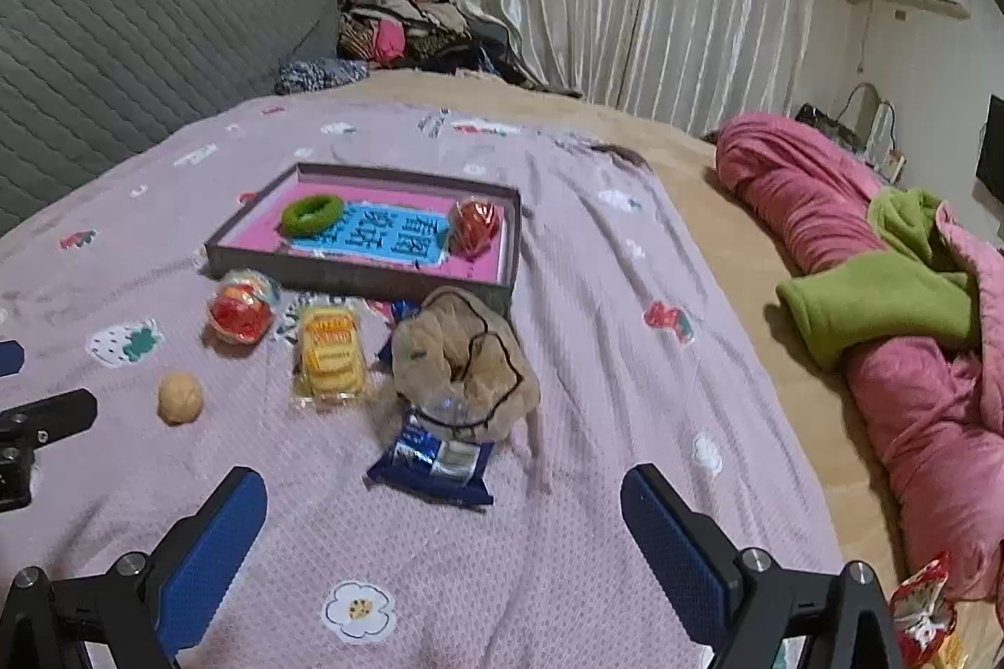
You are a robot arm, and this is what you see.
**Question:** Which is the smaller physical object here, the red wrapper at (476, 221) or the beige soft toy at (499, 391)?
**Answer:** The red wrapper.

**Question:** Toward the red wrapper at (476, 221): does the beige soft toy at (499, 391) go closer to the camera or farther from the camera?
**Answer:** Farther.

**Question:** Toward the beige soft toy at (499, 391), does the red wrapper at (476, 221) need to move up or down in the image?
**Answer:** Down.

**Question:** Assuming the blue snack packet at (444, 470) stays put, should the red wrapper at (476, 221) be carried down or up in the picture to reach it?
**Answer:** Down.

